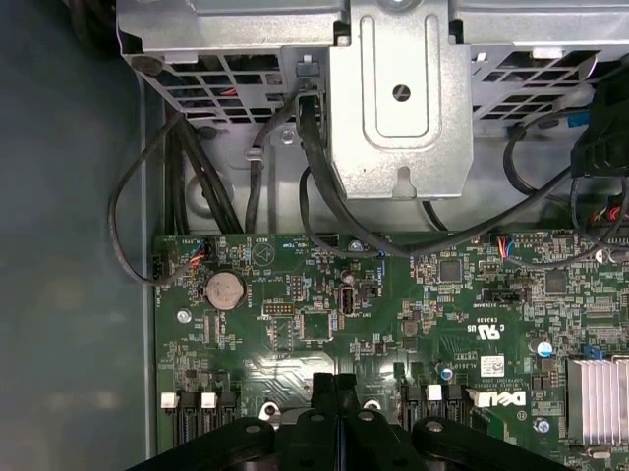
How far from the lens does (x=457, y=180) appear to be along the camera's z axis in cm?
13.1

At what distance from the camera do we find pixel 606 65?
15.2 cm

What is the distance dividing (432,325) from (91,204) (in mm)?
176

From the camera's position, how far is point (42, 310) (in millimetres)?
127

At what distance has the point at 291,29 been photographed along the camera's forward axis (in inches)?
5.26

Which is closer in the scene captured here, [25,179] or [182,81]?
[25,179]

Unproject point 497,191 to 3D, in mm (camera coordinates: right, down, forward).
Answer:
(108, -28, 226)

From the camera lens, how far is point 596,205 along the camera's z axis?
226mm

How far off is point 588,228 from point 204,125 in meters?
0.217

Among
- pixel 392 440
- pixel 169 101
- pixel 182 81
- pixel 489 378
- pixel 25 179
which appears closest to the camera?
pixel 392 440

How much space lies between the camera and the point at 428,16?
0.131 m

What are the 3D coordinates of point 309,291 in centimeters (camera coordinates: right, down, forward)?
(-0.2, 2.8, 21.3)

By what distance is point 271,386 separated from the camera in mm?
212

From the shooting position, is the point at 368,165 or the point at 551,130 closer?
the point at 368,165

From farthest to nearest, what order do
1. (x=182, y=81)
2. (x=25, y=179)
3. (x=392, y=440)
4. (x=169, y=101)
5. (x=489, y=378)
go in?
(x=489, y=378), (x=169, y=101), (x=182, y=81), (x=25, y=179), (x=392, y=440)

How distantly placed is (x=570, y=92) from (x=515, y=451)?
16.2cm

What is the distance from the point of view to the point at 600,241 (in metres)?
0.206

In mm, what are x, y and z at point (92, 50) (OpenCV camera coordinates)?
(-88, -76, 155)

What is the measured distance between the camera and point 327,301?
8.36 inches

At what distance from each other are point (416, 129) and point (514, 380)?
0.522ft

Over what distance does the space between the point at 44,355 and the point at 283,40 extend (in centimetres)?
13.4

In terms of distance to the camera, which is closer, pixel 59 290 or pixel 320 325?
pixel 59 290

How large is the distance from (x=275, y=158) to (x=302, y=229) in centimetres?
4.4
